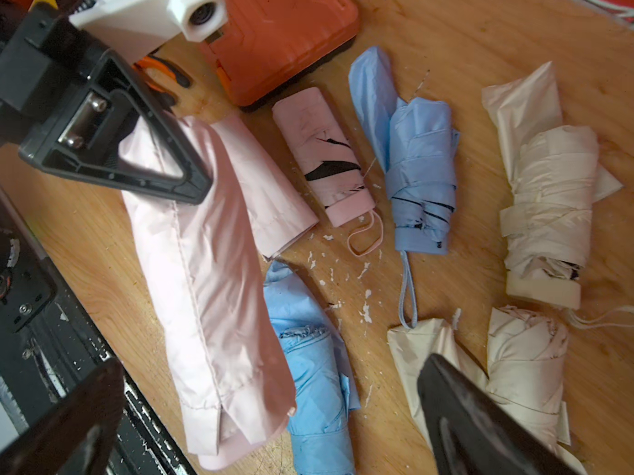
With x increasing rightward in the image, would sorting the list [the smooth pale pink sleeve at pixel (207, 271), the pink umbrella at pixel (319, 157)] by descending x leave it unchanged?
(A) yes (B) no
Answer:
B
Pulled directly away from the camera, would the smooth pale pink sleeve at pixel (207, 271) lead the way ahead of the pink umbrella at pixel (319, 157)?
(A) yes (B) no
Answer:
B
Which way should the gripper drift, left or right, to steer clear of the smooth pale pink sleeve at pixel (207, 271)?
(A) left (B) right
Answer:
B
